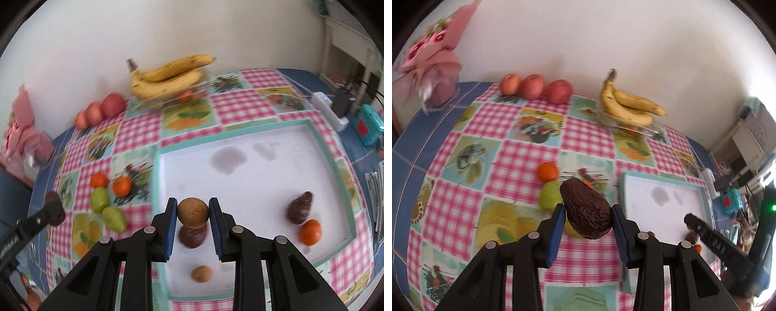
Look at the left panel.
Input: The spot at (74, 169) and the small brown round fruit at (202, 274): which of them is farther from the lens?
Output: The spot at (74, 169)
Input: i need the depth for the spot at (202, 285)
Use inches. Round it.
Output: 6 in
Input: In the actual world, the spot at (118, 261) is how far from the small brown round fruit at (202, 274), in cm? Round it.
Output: 13 cm
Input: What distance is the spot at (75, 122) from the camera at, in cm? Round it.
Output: 39 cm
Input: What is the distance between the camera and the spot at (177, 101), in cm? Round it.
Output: 34 cm
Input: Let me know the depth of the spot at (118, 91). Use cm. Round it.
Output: 42 cm
